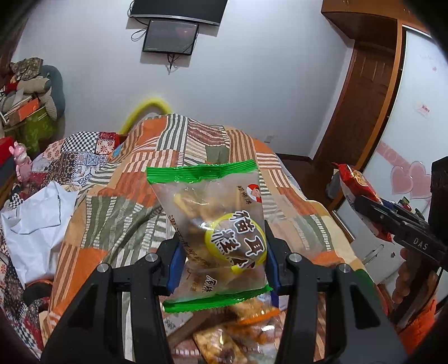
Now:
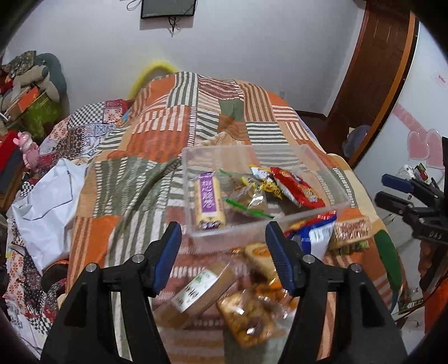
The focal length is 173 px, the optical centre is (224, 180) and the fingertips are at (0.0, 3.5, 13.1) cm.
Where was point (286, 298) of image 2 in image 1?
[255, 333]
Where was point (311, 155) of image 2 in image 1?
[289, 203]
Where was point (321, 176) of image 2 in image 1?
[297, 223]
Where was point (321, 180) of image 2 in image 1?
[297, 227]
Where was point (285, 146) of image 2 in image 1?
[265, 194]
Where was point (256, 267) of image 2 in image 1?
[229, 306]
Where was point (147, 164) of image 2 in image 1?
[134, 206]
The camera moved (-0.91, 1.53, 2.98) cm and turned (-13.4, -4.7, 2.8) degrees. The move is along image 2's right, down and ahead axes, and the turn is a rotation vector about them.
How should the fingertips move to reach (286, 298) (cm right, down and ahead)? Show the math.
Match in image 1: (255, 333)
Lens distortion: too large to triangulate
Estimated depth ≈ 14.2 cm
Right of the camera ≈ 6.6 cm
Down from the camera ≈ 12.4 cm
From the fingertips = (right, down, depth) − fingertips = (6.6, 12.4, 14.2) − (0.0, 3.5, 13.1) = (6.6, 8.9, 1.1) cm
Is that point where the fingertips would close? no
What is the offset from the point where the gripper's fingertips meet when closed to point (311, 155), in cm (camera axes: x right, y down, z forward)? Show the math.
Match in image 1: (289, 203)
Lens distortion: too large to triangulate
Estimated depth ≈ 31.5 cm
Right of the camera ≈ 17.5 cm
Down from the camera ≈ -5.1 cm
From the fingertips = (right, down, depth) − fingertips = (17.5, -5.1, 31.5) − (0.0, 3.5, 13.1) = (17.5, -8.6, 18.4) cm
Is that point where the fingertips would close? no
